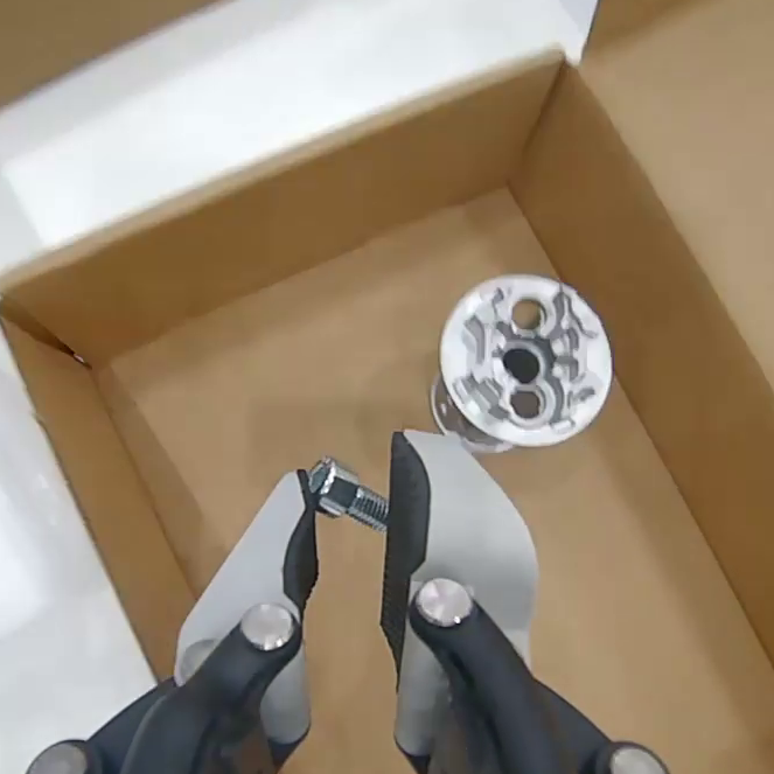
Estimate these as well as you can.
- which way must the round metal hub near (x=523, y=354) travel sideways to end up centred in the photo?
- Left.
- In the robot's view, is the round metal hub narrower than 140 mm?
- Yes.
